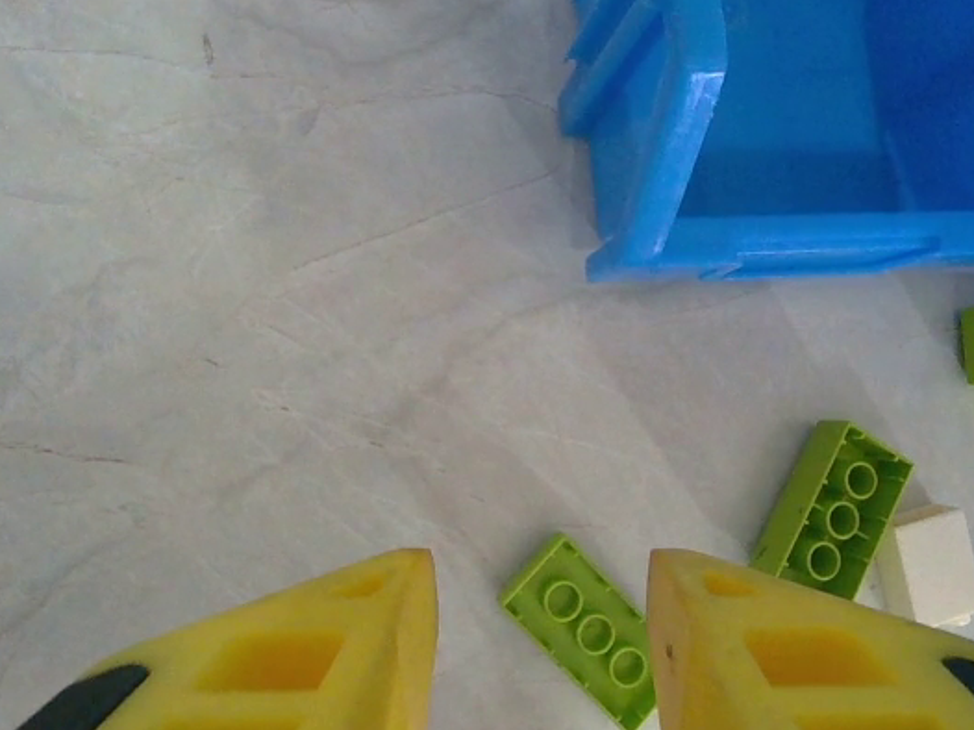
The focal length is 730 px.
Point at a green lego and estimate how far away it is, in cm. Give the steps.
Position in the image: (565, 603)
Endpoints: (560, 666), (627, 602)
Size in pixels = √((627 − 560)² + (666 − 602)²) = 93 px
Real size ≈ 3.0 cm
Distance = focal length × real size / size in pixels = 730 × 3.0 / 93 = 23.5 cm
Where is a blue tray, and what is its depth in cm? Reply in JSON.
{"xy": [849, 69], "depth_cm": 30.5}
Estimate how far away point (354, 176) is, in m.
0.25
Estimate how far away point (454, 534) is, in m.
0.25
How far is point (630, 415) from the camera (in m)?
0.27
